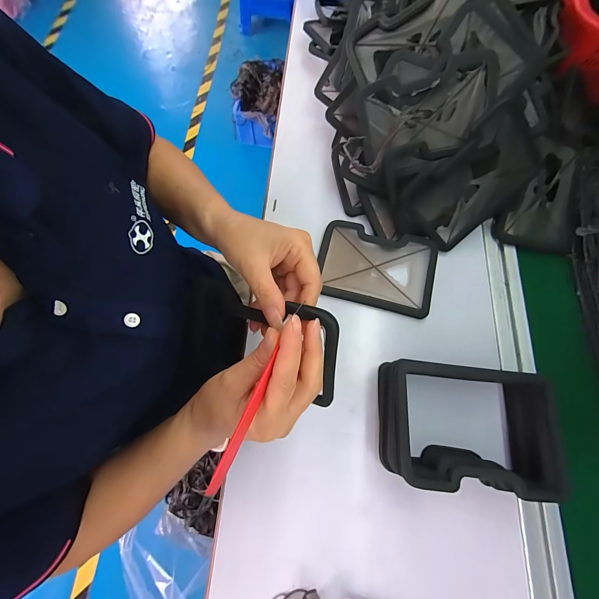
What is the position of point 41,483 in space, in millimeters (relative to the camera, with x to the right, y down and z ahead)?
(-171, 122, 189)

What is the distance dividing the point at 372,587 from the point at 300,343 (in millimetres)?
267

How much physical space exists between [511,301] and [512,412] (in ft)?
0.450

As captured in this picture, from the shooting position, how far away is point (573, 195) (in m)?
0.396

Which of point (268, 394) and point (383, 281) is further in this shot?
point (383, 281)

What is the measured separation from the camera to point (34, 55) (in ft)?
0.587

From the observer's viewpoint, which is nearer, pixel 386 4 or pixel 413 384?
pixel 413 384

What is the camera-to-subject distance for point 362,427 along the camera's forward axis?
326 millimetres

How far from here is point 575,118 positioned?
421mm

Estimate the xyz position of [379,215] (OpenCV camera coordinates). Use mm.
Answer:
(107, -114, 391)

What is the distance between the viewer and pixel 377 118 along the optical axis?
34.2 cm

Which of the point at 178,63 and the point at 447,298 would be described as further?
the point at 178,63

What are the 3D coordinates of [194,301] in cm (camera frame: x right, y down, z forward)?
(-13.0, 0.3, 35.3)

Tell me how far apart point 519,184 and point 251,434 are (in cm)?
41.8

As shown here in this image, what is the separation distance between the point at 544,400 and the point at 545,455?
0.155ft

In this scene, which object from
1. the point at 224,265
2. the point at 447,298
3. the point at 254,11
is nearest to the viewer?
the point at 447,298

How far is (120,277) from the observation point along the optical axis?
22.4 cm

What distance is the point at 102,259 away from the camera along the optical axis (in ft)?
0.698

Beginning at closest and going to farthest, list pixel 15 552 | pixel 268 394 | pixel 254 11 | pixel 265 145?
pixel 268 394 < pixel 15 552 < pixel 265 145 < pixel 254 11

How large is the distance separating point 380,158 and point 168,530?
3.607ft

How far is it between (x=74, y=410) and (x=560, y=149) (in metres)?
0.604

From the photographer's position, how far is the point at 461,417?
32.5 centimetres

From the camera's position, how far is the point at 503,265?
388 mm
